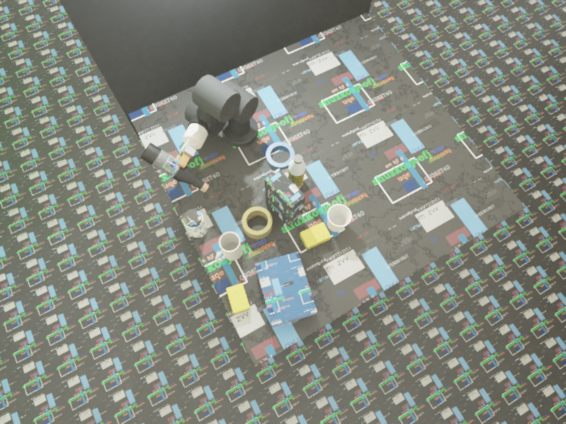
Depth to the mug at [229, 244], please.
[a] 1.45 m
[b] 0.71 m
a
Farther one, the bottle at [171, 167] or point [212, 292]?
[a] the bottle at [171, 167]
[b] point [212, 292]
b
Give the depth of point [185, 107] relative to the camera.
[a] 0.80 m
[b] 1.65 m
b
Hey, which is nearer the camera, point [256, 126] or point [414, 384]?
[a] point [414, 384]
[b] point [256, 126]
b
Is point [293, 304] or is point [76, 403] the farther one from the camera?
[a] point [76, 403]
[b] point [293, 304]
a
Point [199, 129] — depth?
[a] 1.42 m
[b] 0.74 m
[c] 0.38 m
a
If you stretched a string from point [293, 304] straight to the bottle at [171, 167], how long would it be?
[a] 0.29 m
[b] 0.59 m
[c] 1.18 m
b
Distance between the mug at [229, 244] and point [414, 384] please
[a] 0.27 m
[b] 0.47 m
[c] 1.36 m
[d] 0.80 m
c
